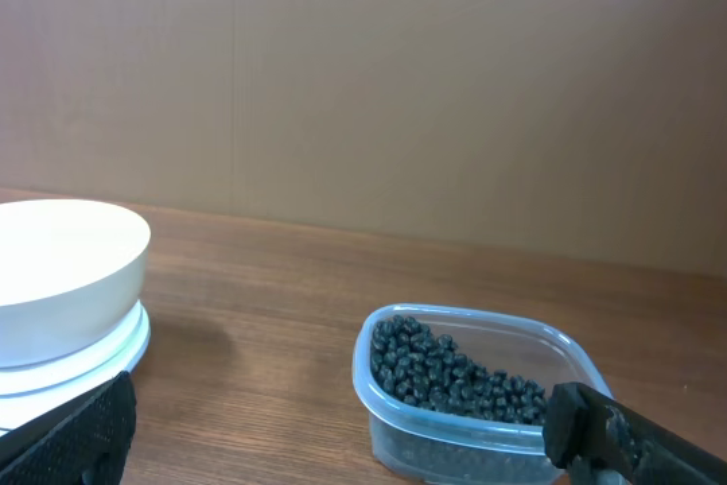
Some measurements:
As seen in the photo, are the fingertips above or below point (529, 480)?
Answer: above
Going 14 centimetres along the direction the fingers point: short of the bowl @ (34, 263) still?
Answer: yes
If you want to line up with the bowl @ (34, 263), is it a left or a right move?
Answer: left
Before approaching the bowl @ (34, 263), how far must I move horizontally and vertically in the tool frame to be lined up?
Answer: left: 27.1 centimetres, down: 10.0 centimetres
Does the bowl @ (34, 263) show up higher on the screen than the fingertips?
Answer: yes
